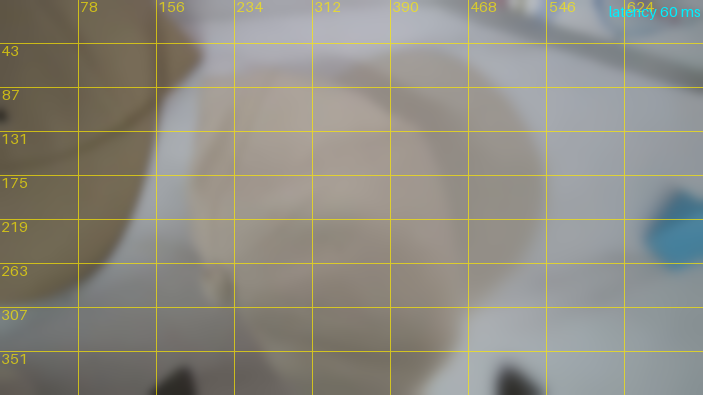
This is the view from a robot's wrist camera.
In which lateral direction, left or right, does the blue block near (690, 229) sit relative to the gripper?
right
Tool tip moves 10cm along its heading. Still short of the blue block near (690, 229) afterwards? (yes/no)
Yes
